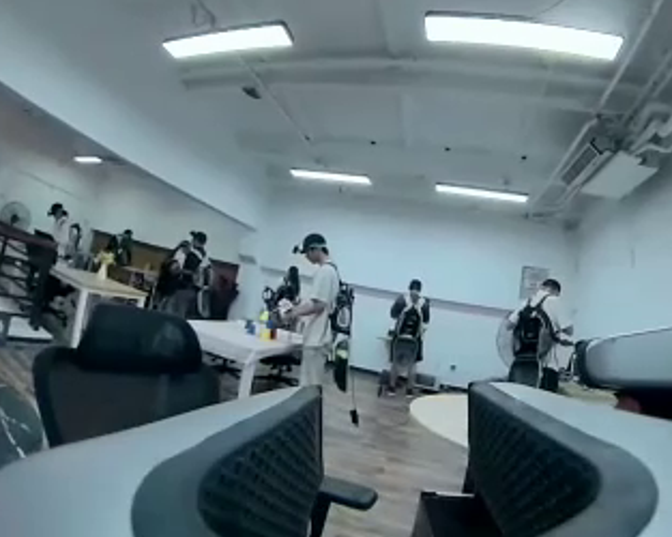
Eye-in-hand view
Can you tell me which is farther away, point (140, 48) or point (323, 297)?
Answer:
point (140, 48)
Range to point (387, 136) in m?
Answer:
4.70
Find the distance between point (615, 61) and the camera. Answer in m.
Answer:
2.09
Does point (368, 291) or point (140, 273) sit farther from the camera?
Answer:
point (140, 273)
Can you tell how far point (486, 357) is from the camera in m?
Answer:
5.52
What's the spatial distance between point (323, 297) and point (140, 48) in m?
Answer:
3.89
